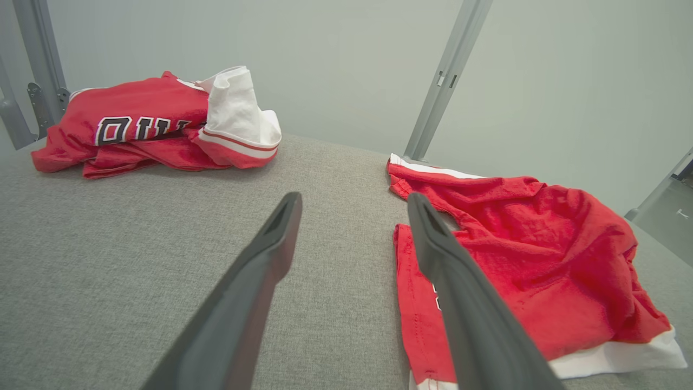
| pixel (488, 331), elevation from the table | 14.5 cm. |
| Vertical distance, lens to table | 19.6 cm. |
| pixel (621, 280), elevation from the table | 6.1 cm. |
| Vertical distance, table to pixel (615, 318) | 3.4 cm. |
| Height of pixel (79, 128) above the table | 4.6 cm. |
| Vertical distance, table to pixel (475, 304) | 14.4 cm. |
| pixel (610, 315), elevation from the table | 3.3 cm. |
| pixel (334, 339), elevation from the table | 0.0 cm. |
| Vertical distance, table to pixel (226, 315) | 13.2 cm. |
